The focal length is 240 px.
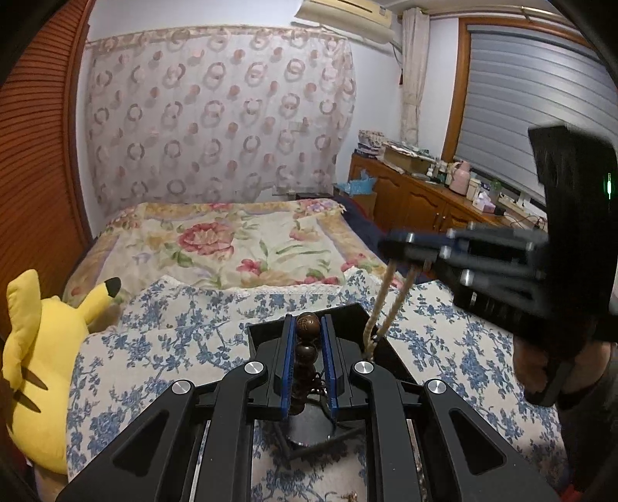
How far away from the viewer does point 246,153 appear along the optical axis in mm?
1763

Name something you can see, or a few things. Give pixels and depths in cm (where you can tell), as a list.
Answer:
- black jewelry box (359, 328)
- dark wooden bead bracelet (305, 350)
- blue floral cloth (174, 340): 24.7 cm

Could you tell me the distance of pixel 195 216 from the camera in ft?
3.667

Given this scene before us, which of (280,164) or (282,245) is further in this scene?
(280,164)

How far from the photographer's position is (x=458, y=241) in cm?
14.1

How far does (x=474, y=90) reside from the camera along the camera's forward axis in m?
1.165

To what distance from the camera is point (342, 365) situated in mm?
85

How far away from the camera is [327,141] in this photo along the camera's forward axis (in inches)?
75.34

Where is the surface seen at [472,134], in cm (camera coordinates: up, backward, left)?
(102.2, -135.8, -130.4)

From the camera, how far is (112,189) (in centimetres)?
140.6

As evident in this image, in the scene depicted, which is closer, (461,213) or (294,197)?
(461,213)

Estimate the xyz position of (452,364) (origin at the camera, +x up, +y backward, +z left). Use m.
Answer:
(-0.140, -0.262, -0.198)

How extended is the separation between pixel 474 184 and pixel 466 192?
0.097 meters

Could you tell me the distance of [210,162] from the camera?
5.515 feet

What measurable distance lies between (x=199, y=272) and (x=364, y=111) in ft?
6.738

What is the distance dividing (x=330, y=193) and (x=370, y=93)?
43.02 inches

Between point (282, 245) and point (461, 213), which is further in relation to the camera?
point (461, 213)

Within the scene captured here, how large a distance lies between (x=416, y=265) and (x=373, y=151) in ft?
6.910
